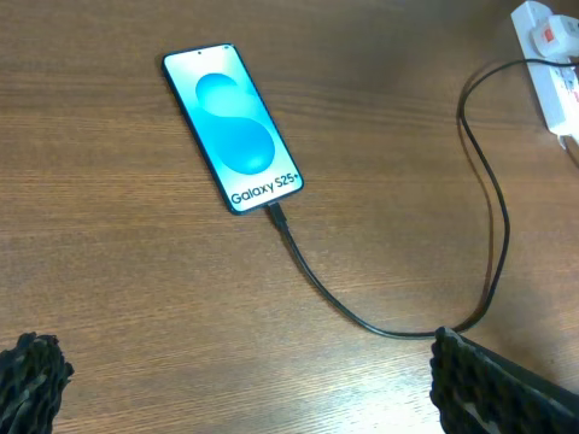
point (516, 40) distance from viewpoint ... 0.599 meters.
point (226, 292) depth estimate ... 0.301 meters.
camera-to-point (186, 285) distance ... 0.289 meters.
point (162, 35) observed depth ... 0.348 meters.
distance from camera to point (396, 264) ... 0.380 meters.
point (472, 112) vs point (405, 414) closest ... Point (405, 414).
